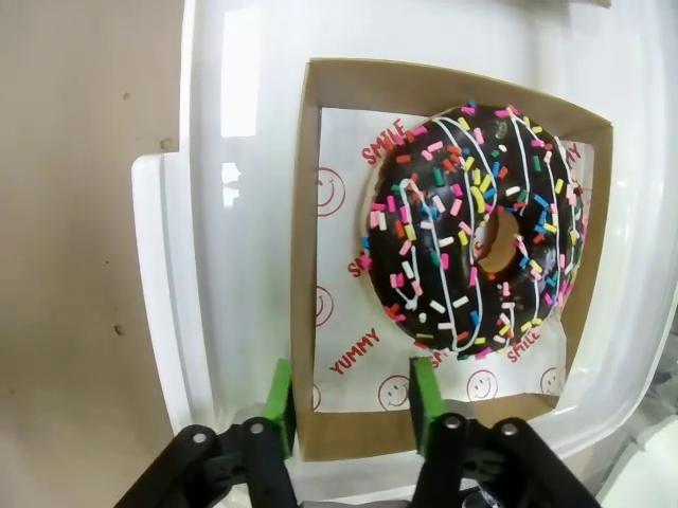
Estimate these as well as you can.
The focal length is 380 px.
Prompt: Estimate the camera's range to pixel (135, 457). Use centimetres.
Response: About 16.4 centimetres

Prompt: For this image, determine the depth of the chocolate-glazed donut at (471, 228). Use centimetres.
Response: About 11.5 centimetres

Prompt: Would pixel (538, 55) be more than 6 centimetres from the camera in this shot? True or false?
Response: True

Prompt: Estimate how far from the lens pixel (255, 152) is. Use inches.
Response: About 5.1 inches

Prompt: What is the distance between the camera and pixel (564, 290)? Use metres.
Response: About 0.132 metres

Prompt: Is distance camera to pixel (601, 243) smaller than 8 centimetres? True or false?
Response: False

